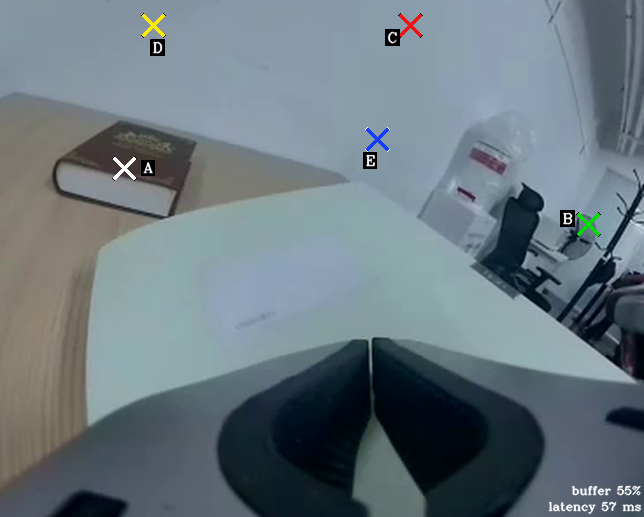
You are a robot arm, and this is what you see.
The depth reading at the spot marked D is 0.427m.
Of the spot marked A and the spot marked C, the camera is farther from the spot marked C.
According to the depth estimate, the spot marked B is 2.758m from the camera.
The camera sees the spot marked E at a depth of 0.913m.
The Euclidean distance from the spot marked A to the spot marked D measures 0.456m.
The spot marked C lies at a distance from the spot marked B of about 4.246m.
